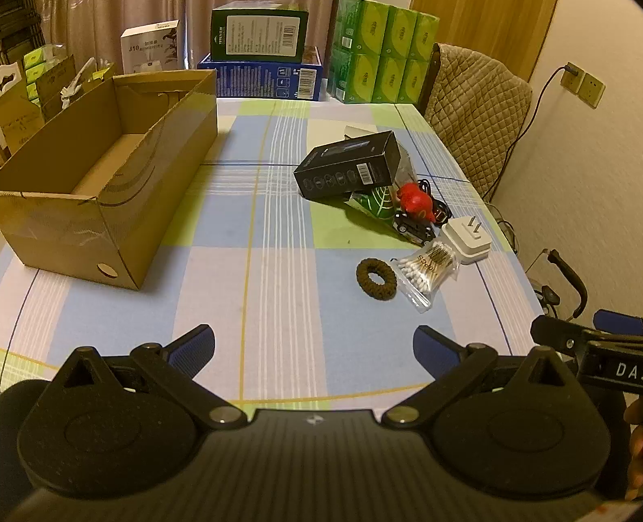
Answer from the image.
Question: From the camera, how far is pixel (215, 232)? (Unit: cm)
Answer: 35.0 centimetres

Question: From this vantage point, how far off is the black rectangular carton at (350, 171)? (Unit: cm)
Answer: 35.5 centimetres

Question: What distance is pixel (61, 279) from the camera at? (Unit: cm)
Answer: 26.4 centimetres

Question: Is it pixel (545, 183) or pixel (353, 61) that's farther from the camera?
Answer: pixel (545, 183)

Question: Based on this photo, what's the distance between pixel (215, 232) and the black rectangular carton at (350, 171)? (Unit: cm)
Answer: 17.9 centimetres

